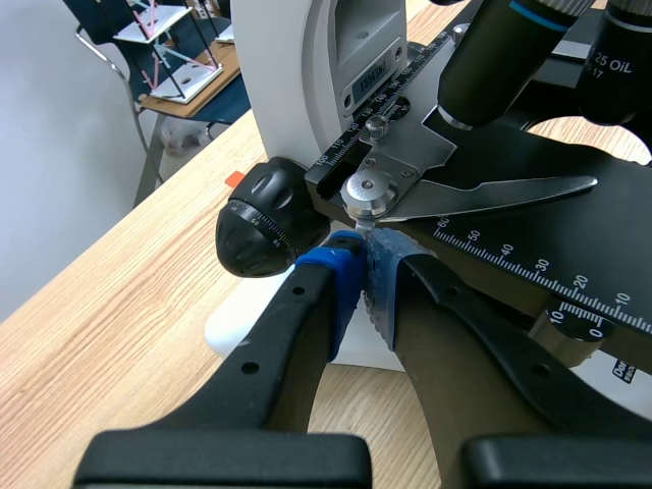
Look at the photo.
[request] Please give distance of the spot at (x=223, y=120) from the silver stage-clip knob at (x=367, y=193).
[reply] 37.9 inches
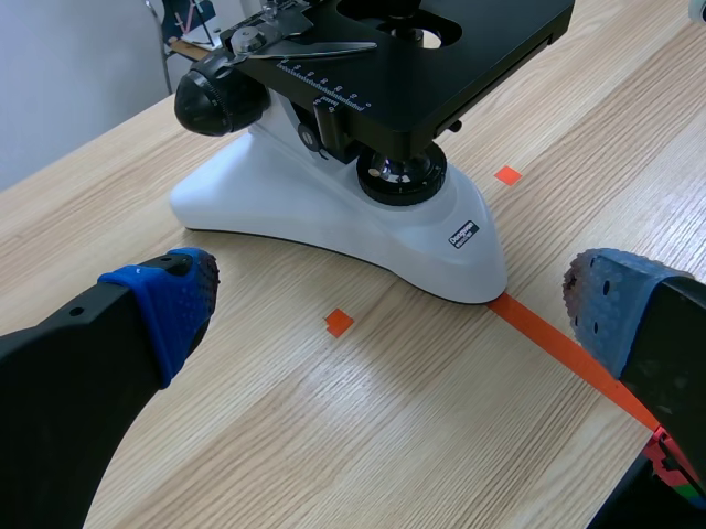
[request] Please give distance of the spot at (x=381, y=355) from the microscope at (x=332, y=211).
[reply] 4.4 inches
